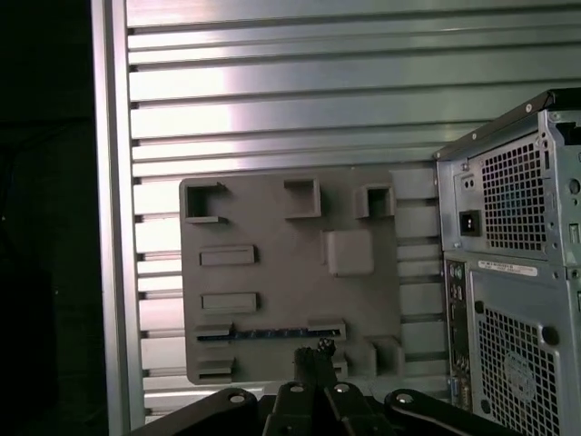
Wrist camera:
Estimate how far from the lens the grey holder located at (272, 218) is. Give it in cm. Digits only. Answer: 36.5
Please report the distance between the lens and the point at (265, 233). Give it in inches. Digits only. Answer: 14.3
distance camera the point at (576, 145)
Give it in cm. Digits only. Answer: 20.2
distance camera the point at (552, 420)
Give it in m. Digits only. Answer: 0.219
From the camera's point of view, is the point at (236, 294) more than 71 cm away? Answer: No
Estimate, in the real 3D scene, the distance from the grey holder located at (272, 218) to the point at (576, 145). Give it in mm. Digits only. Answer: 247
